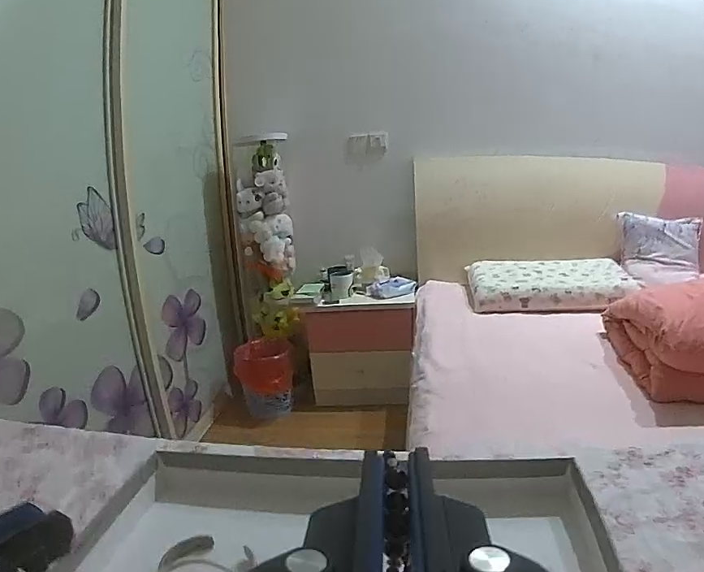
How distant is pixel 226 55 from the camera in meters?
2.223

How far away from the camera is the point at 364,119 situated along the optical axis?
7.226 feet

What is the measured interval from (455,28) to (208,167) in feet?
4.218

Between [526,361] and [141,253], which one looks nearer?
[526,361]

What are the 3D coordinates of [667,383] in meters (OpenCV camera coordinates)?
(0.752, 0.216, 1.004)

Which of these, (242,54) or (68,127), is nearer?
(68,127)

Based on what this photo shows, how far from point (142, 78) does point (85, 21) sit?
1.180 ft

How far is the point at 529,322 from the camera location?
5.344 ft

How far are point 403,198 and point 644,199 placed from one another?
111.9cm

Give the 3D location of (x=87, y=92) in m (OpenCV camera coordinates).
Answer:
(-0.830, -0.621, 1.321)

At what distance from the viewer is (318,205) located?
7.569 ft

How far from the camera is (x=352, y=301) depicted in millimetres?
2045

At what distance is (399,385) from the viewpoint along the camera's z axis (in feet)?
6.695

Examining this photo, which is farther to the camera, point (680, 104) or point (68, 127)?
point (680, 104)

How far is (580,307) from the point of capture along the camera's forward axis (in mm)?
1697

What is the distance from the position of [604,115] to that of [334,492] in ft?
7.402

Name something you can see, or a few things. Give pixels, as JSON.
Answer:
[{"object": "dark bead string", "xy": [395, 544]}]

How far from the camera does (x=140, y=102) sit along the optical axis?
1.582 metres
